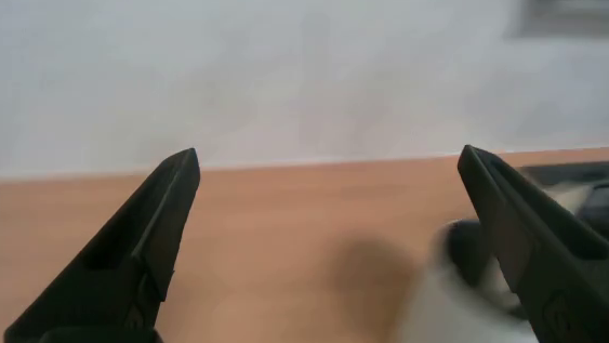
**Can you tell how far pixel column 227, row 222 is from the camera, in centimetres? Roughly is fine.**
66

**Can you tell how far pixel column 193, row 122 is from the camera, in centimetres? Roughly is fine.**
76

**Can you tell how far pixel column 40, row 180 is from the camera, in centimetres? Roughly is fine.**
72

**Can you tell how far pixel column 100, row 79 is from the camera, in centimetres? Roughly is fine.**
67

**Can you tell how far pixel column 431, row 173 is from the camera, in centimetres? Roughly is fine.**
84

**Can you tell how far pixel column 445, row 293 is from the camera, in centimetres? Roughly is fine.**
34

